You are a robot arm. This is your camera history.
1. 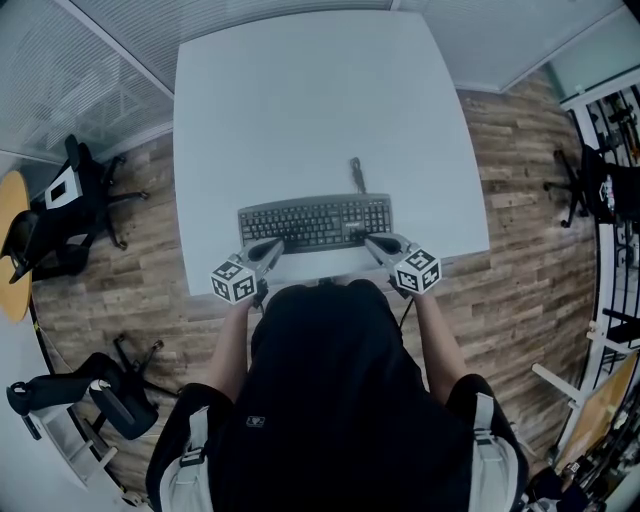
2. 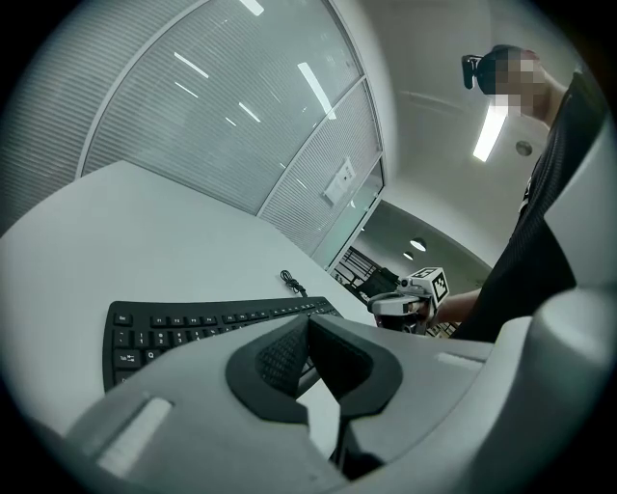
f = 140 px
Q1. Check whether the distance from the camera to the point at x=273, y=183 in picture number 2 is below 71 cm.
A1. no

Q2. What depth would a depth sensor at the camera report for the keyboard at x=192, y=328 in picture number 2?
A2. approximately 11.8 cm

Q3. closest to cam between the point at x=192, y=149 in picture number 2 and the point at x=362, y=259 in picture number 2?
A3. the point at x=192, y=149 in picture number 2

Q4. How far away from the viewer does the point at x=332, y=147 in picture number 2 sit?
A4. approximately 113.8 cm

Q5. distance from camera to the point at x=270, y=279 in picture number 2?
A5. approximately 37.8 cm

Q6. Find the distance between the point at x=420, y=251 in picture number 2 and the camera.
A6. approximately 295.1 cm

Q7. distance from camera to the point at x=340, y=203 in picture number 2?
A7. approximately 173.4 cm

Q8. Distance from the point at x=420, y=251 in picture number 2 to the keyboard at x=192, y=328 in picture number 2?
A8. approximately 397.1 cm

